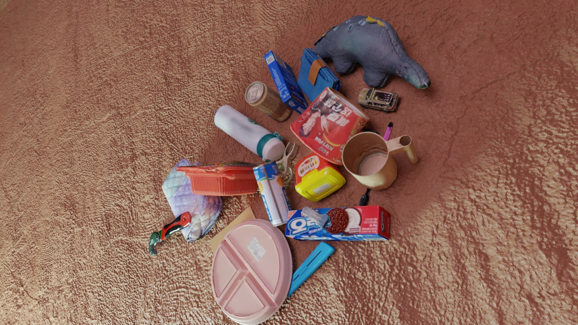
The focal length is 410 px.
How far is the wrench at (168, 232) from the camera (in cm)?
105.5
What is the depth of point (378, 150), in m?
0.719
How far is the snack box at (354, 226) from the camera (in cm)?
81.4
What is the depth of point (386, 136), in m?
0.816
